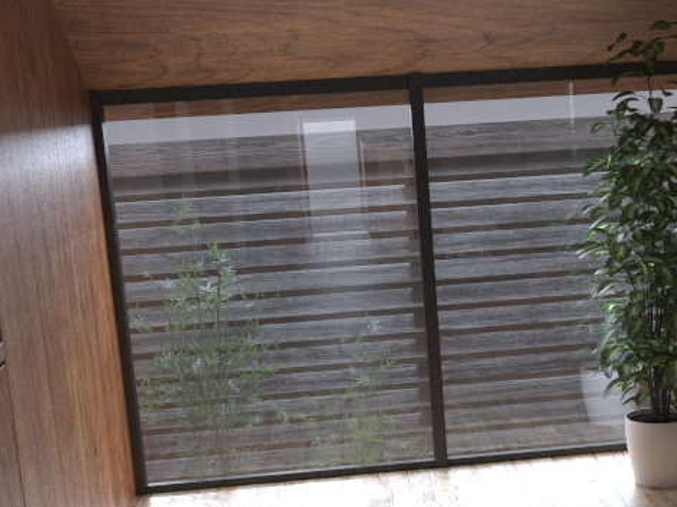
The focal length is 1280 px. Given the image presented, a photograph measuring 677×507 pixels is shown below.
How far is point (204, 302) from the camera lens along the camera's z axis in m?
5.06

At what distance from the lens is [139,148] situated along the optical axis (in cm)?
499

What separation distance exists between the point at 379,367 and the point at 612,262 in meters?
1.13

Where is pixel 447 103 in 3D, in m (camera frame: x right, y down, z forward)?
(0.42, -0.58, 4.97)

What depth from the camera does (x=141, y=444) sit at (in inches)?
202

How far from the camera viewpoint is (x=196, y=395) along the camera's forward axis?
5104 mm

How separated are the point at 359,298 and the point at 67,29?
1.43 meters

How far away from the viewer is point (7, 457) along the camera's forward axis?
3.38 meters

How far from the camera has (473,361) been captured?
5087mm

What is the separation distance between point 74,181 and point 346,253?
3.52ft

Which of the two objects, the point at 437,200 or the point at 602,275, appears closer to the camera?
the point at 602,275

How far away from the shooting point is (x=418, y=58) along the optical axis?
4.84m

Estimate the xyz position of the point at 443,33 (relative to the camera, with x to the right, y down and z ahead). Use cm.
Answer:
(38, -79, 470)

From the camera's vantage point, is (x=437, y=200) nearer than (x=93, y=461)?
No

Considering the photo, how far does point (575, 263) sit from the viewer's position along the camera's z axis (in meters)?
5.04

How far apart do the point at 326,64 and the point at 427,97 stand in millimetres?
411

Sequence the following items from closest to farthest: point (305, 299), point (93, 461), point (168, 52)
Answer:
1. point (93, 461)
2. point (168, 52)
3. point (305, 299)

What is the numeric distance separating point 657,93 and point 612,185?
23.3 inches

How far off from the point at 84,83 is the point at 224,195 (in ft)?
2.09

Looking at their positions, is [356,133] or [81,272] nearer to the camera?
[81,272]

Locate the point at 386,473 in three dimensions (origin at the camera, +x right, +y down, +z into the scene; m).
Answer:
(0.19, 0.88, 5.10)

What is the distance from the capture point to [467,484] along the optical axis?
15.9 ft

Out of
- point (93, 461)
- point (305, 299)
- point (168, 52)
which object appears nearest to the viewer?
point (93, 461)
